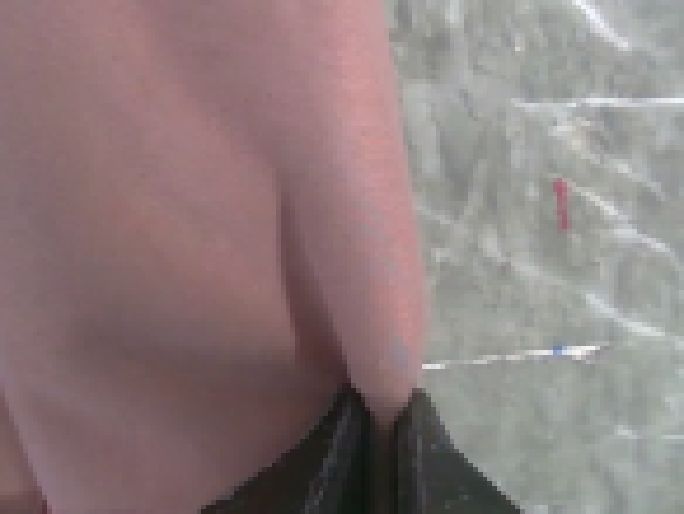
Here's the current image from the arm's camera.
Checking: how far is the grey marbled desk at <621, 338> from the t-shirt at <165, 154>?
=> 6.5 inches
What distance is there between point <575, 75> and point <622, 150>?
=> 1.2 inches
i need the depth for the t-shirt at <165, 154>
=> 5.4 inches
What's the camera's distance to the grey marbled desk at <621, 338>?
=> 9.1 inches
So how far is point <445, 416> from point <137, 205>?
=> 4.4 inches
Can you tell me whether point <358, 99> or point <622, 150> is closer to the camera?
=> point <358, 99>
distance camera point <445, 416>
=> 8.2 inches
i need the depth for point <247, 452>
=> 5.7 inches
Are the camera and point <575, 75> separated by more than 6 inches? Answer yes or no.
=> yes
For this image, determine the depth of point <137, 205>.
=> 5.4 inches
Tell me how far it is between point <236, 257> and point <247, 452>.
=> 1.6 inches
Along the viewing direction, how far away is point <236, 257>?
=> 5.4 inches
